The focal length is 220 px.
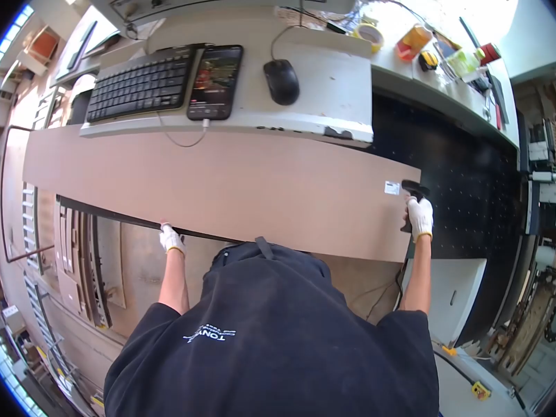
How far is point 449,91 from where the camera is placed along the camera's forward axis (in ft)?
1.552

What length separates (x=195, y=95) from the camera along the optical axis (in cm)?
31.6

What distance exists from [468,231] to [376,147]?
0.624 meters

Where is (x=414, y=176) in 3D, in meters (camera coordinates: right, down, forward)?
(0.481, -0.114, 0.642)

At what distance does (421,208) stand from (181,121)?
1.929 ft

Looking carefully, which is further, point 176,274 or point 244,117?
point 176,274

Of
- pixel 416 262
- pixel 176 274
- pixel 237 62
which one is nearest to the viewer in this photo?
pixel 237 62

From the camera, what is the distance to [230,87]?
0.318m

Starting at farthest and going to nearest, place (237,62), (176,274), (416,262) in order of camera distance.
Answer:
(176,274) → (416,262) → (237,62)

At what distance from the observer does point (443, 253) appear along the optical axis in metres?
0.692

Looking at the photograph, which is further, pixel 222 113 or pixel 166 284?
pixel 166 284

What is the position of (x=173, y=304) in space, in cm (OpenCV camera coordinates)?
(-24.7, 22.3, 42.2)

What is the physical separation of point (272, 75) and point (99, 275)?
75.69 inches

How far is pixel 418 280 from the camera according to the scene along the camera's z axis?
427 millimetres

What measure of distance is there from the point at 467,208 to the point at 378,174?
1.719ft

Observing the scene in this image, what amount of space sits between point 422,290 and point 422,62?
2.224 feet

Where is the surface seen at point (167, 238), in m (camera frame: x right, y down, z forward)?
(-0.349, 0.093, 0.606)

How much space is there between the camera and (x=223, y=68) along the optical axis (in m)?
0.313

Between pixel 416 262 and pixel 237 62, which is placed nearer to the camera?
pixel 237 62

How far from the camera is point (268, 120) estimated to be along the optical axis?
33.1cm

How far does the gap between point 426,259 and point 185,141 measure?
0.588m

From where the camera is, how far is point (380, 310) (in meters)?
1.528

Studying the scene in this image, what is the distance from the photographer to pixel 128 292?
1.561 meters
